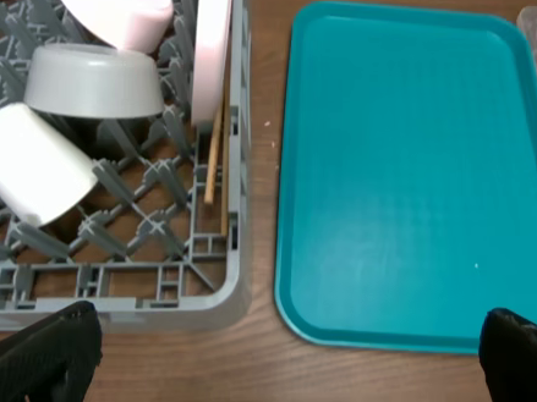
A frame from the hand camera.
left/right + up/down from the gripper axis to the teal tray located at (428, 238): right 139 mm, then down 156 mm
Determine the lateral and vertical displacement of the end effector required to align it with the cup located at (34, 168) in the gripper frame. left 198 mm, then down 51 mm
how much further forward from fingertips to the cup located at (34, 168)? ~208 mm
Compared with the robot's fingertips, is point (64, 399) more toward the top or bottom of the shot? bottom
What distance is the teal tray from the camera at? ~404 mm
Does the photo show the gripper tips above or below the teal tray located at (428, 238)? below
